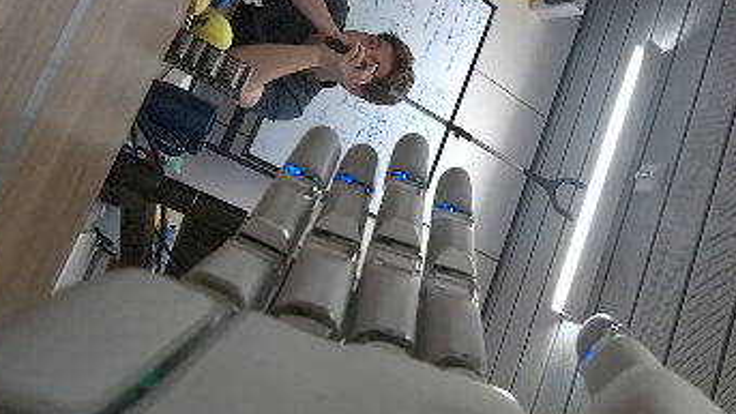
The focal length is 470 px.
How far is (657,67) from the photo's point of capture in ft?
6.699

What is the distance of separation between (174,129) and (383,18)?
1.681 metres

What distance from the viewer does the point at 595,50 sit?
8.590ft

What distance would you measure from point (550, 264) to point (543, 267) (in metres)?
0.058

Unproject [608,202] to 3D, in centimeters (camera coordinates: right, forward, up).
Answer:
(107.8, 195.5, 2.1)

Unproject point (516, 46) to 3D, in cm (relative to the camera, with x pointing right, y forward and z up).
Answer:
(89.5, 276.0, 88.8)

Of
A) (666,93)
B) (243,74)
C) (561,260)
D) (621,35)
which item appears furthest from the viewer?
(621,35)

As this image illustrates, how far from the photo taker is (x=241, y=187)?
2.271 metres

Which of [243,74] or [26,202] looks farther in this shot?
[243,74]

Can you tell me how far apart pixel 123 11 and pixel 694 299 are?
1.714 m

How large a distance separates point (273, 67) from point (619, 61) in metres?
1.930

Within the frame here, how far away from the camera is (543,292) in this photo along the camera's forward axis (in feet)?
7.367

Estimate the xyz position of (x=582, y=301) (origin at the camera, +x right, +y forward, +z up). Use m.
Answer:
(0.938, 1.911, -0.381)

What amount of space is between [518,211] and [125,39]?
252.4 centimetres

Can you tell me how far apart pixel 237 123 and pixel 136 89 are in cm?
162.3

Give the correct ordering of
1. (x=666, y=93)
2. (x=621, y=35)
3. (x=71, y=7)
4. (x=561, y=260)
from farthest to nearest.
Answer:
(x=621, y=35) > (x=561, y=260) > (x=666, y=93) > (x=71, y=7)

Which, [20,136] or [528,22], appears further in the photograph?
[528,22]

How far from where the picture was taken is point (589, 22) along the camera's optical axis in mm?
2790

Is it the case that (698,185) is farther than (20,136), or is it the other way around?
(698,185)

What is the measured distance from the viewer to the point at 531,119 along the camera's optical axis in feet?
9.124

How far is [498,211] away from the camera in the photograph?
2.740 metres

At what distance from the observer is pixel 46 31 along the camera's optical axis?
1.106ft

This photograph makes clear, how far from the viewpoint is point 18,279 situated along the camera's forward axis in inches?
18.83
